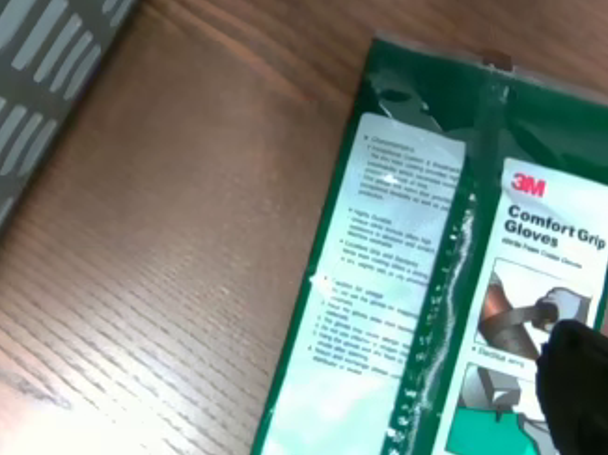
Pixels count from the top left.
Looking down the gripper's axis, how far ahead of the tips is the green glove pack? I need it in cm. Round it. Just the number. 17
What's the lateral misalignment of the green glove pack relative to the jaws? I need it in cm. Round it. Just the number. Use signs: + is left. -10
